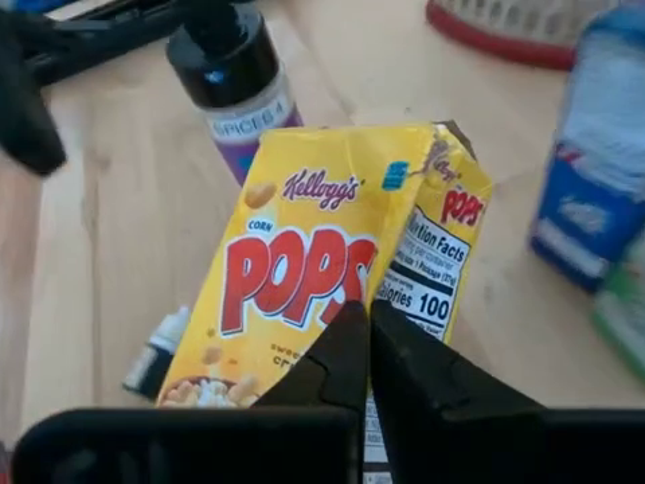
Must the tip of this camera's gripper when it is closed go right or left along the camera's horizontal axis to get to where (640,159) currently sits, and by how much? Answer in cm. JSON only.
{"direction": "right", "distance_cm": 8.8}

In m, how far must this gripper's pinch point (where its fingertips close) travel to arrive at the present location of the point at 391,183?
0.04

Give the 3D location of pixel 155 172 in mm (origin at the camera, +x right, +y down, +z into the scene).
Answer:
(-121, -50, 315)

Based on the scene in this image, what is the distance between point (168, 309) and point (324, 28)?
26.6cm

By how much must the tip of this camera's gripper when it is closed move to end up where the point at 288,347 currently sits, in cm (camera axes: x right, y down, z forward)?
(-2.0, 1.0, 0.9)

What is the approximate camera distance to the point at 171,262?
26.4cm

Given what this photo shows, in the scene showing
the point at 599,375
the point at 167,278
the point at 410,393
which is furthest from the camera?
the point at 167,278

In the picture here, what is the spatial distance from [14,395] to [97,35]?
1.094ft

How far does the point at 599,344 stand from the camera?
18.6 cm

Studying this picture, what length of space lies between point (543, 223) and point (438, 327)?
9.7 cm

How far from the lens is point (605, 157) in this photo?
0.14 metres

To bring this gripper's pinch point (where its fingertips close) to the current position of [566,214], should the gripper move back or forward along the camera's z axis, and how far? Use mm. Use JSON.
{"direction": "forward", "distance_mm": 67}

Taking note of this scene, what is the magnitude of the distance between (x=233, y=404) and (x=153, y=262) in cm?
16.9

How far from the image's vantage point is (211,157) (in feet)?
1.01

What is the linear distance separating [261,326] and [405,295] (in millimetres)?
42

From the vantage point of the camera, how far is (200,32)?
178 millimetres

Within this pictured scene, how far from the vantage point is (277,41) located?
0.37 m

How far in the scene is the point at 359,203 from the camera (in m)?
0.12

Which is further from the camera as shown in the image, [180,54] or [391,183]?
[180,54]

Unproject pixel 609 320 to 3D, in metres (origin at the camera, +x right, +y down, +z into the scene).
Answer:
(0.115, 0.032, 0.173)

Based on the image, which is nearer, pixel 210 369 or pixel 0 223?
pixel 210 369

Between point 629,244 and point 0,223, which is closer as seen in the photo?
point 629,244

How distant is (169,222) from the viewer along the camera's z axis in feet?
0.93

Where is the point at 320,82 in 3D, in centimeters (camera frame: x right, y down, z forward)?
(-0.2, -12.0, 32.9)

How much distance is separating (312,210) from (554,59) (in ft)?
0.78

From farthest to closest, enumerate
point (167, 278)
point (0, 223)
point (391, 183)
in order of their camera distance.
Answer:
point (0, 223) > point (167, 278) > point (391, 183)

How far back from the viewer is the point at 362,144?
0.405 ft
